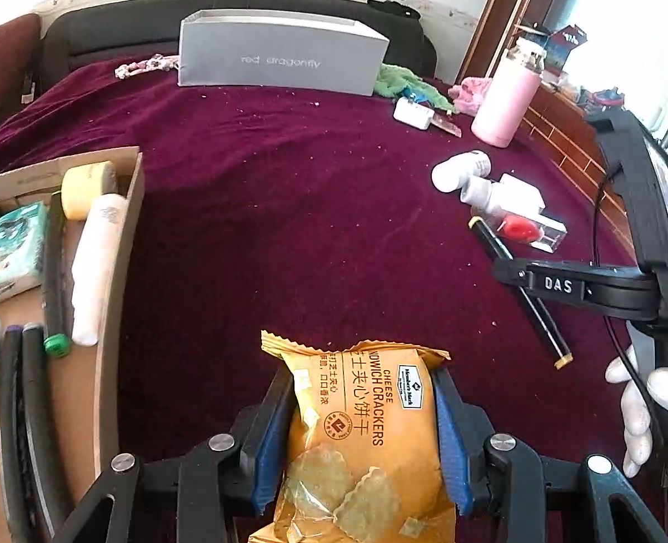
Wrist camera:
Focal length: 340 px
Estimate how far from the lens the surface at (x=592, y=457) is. about 6 centimetres
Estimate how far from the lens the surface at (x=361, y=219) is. about 26 centimetres
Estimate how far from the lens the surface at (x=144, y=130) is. about 29 centimetres
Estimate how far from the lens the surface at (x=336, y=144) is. about 33 centimetres
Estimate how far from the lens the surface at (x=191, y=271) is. about 19 centimetres
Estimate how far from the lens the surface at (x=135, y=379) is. about 14 centimetres
